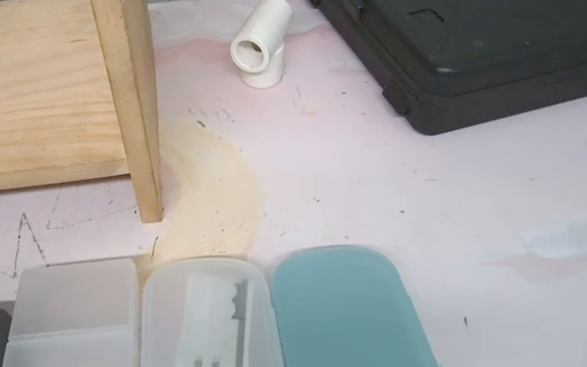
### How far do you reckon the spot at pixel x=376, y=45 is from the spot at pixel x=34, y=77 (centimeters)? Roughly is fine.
27 cm.

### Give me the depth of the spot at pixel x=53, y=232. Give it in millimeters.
326 mm.

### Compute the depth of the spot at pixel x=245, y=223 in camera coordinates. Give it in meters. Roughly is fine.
0.35 m.

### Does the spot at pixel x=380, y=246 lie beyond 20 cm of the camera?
Yes.

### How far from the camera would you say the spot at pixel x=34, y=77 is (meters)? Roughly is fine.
0.33 m.

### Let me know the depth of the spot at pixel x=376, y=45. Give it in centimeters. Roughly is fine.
42 cm.

